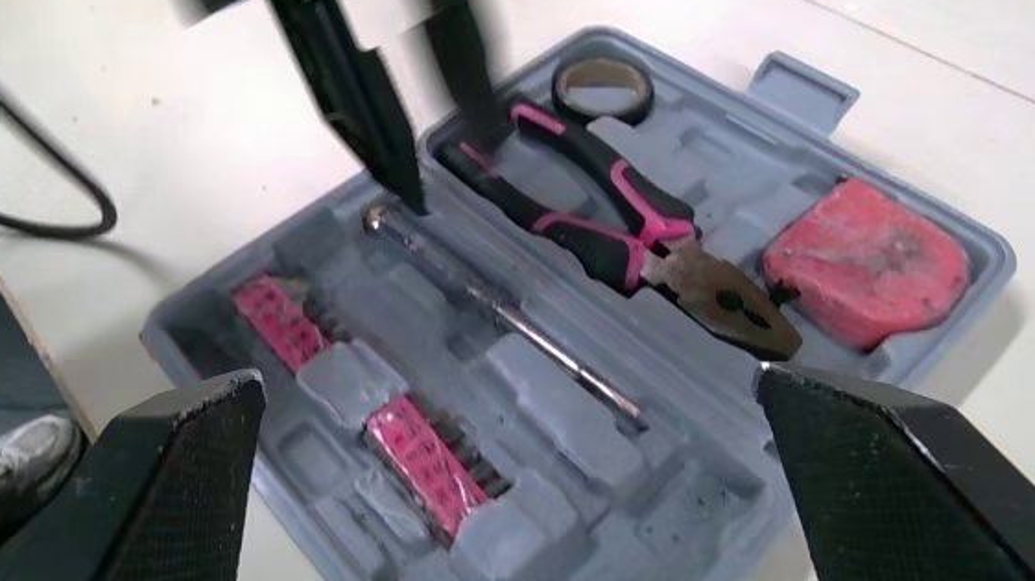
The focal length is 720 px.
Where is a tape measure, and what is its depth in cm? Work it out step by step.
Pixel: (864, 266)
Edge pixels: (806, 213), (934, 324)
Apparent span = √((934 − 806)² + (324 − 213)²) = 169 px
Physical span ≈ 5.9 cm
Depth = focal length × physical span ÷ apparent span = 720 × 5.9 ÷ 169 = 25.1 cm
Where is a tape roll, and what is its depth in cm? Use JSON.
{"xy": [600, 82], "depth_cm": 33.2}
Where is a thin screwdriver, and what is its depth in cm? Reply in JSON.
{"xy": [534, 332], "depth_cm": 25.4}
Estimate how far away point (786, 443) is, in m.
0.09
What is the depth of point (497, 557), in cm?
20.7
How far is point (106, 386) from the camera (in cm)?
28.0
